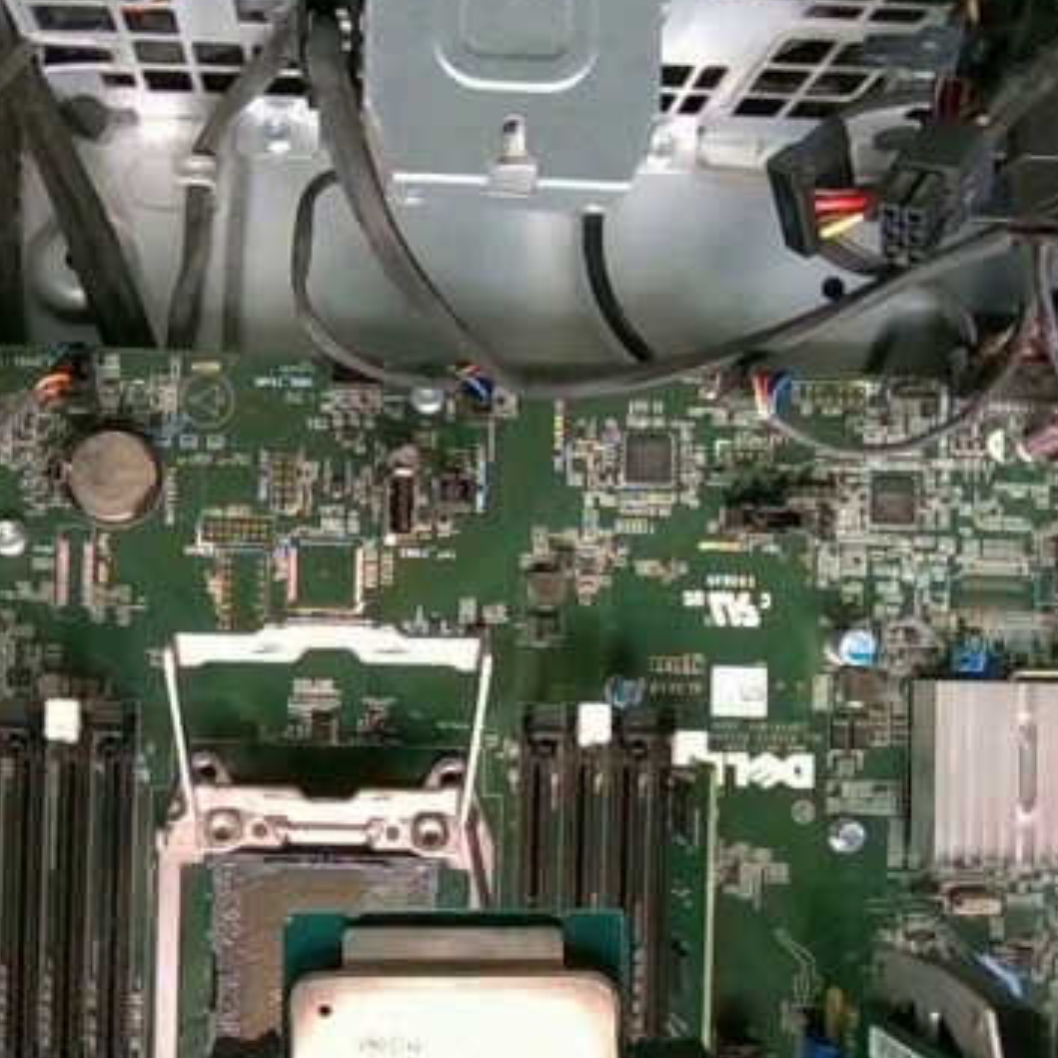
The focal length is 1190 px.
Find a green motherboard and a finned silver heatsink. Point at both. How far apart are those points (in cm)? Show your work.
Green motherboard: pixel (738, 636), depth ≈ 27.5 cm
Finned silver heatsink: pixel (1014, 756), depth ≈ 26.5 cm
Gap across the image ≈ 6.5 cm
Depth gap = 27.5 - 26.5 = 1.0 cm
Distance = √(gap across the image² + depth gap²) = √(6.5² + 1.0²) = 6.6 cm
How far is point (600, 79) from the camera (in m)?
0.193
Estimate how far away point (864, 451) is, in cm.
27.2
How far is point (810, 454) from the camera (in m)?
0.277
